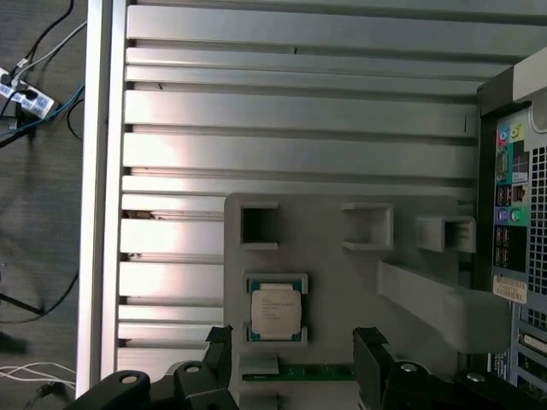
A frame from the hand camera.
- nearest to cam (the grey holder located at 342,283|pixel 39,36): grey holder located at 342,283
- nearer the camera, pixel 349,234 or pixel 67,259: pixel 349,234
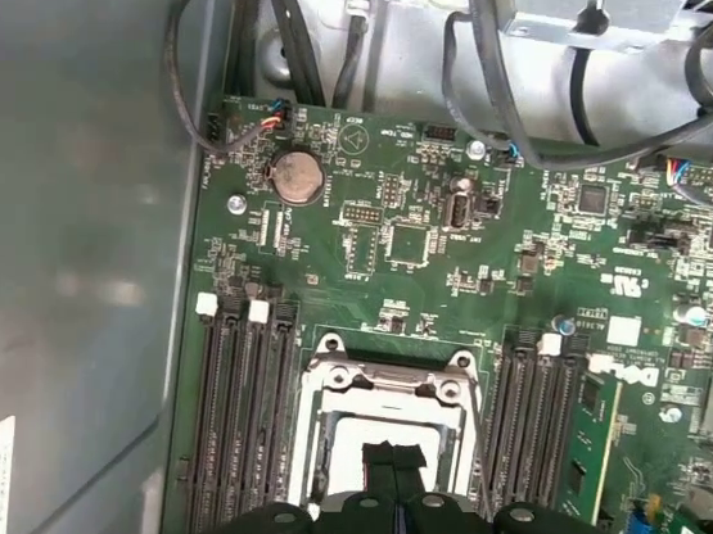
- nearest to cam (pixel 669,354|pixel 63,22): pixel 63,22
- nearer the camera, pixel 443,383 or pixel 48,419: pixel 48,419
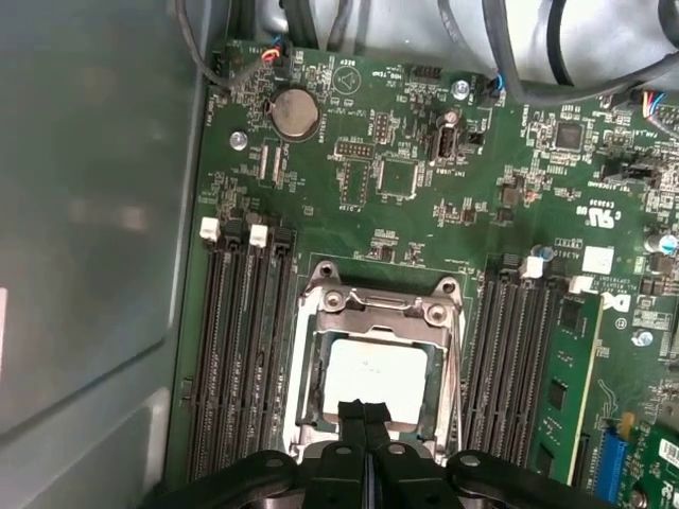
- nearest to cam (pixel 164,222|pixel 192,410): pixel 164,222
